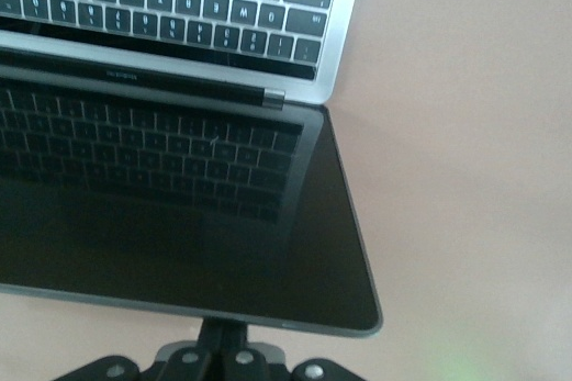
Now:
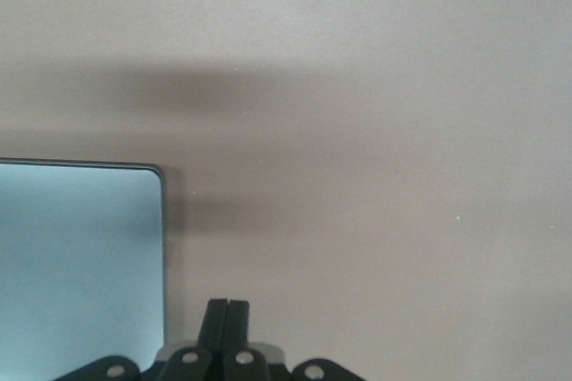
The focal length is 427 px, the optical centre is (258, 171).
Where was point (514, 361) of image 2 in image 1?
out of view
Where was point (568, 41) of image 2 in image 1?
out of view
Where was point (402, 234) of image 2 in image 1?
out of view
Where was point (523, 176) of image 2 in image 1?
out of view
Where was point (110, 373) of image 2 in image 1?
on the gripper
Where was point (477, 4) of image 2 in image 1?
out of view
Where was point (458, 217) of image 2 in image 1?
out of view
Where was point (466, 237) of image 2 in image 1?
out of view
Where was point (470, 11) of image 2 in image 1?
out of view
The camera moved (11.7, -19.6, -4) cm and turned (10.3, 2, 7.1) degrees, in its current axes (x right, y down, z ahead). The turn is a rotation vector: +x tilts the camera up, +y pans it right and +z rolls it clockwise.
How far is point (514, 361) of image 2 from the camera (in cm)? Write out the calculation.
Same point in image 1: out of view, so can't triangulate
Estimated depth ≈ 37.6 cm
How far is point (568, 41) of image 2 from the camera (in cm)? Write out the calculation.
Same point in image 1: out of view, so can't triangulate
Estimated depth ≈ 29.2 cm
